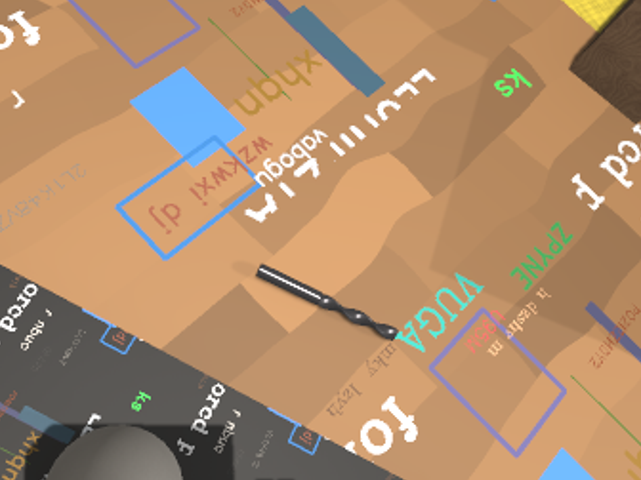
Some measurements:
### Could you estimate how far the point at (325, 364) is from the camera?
26 cm.

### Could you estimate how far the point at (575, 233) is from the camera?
32 cm.

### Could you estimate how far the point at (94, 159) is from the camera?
27 cm.

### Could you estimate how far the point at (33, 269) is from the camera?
25 cm.

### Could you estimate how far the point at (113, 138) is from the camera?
28 cm.

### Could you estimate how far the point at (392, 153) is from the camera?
31 cm.

